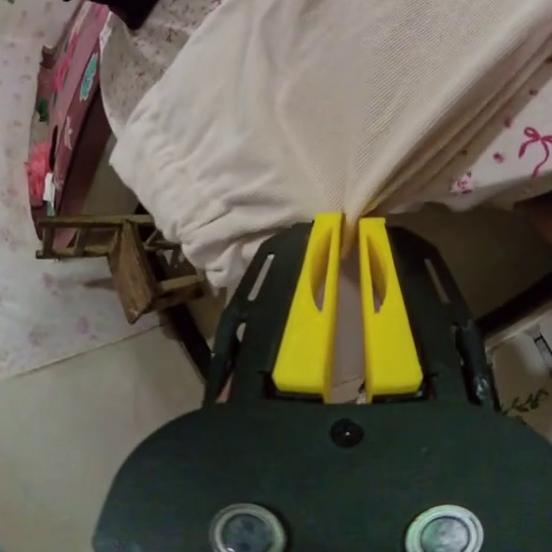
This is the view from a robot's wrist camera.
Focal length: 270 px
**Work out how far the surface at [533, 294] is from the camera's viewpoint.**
28.6in.

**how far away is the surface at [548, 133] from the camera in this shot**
4.1in.

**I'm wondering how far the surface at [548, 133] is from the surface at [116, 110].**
25.5in.

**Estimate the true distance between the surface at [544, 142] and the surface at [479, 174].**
2.2in.

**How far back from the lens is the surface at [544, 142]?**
4.3in.

